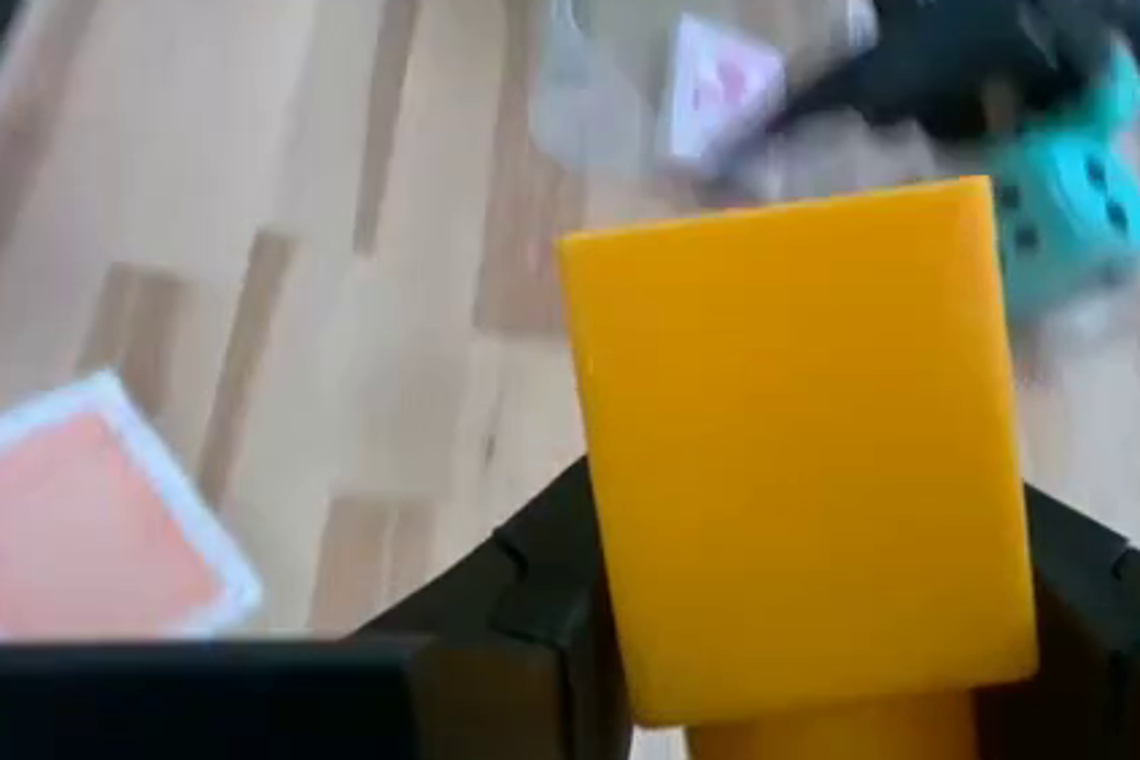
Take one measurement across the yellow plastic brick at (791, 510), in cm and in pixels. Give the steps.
Actual size: about 3.3 cm
Opposite edges: (599, 534), (1019, 482)
Size in pixels = sqrt((1019 - 599)^2 + (534 - 482)^2) = 423 px
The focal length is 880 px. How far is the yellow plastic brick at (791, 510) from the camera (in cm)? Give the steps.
Distance = focal length * actual size / size in pixels = 880 * 3.3 / 423 = 6.9 cm
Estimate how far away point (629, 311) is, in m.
0.066
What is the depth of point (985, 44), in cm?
20.3
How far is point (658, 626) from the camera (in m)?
0.068
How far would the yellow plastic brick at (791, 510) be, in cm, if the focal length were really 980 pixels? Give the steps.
Distance = focal length * actual size / size in pixels = 980 * 3.3 / 423 = 7.6 cm
